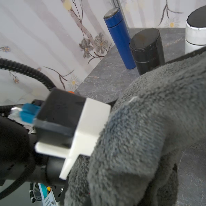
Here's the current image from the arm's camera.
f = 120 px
[INFO] pixel 173,39 camera range (cm): 48.6
[INFO] pixel 52,101 vs pixel 113,28 nearer camera: pixel 52,101
[INFO] 3D distance between pixel 35,179 and pixel 73,114 (cm): 12.2
[INFO] estimated depth of pixel 89,84 (cm): 62.4
[INFO] pixel 35,179 or pixel 75,45 in front: pixel 35,179
[INFO] pixel 73,114 camera depth (cm): 7.7
[INFO] direct distance pixel 113,28–pixel 173,39 (cm): 29.9
